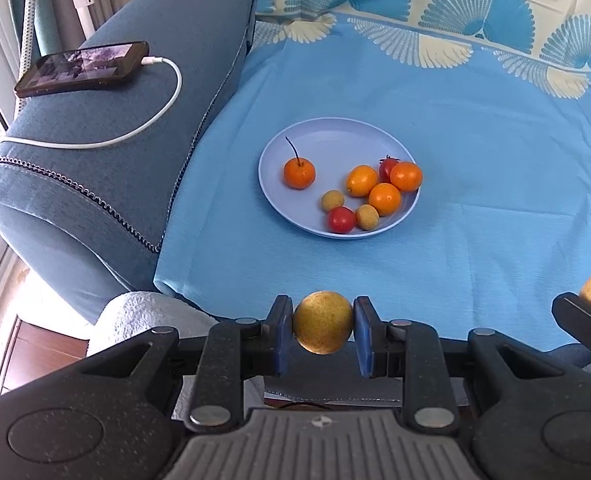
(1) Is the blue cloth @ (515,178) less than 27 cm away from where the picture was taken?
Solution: nope
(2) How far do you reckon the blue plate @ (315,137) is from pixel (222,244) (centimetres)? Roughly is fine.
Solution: 20
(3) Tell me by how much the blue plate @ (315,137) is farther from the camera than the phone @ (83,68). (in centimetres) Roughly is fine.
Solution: 16
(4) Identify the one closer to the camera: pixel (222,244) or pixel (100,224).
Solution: pixel (100,224)
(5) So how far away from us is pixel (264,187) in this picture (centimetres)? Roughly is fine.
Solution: 43
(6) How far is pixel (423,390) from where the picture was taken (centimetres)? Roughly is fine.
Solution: 7
